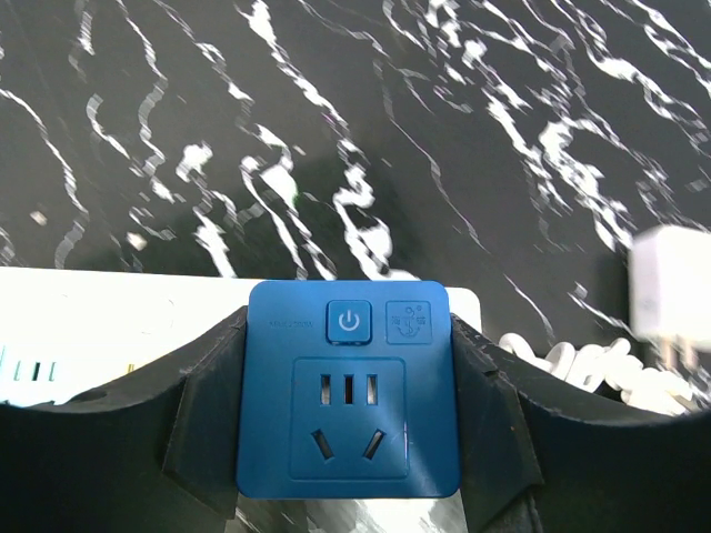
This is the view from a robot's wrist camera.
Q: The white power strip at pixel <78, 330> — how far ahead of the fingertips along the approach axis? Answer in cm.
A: 1 centimetre
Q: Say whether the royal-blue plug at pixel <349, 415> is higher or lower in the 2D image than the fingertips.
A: lower
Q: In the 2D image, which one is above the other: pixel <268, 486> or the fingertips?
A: the fingertips
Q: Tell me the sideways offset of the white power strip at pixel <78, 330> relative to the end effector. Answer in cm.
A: left: 11 centimetres
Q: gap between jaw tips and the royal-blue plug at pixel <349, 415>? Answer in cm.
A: 4 centimetres
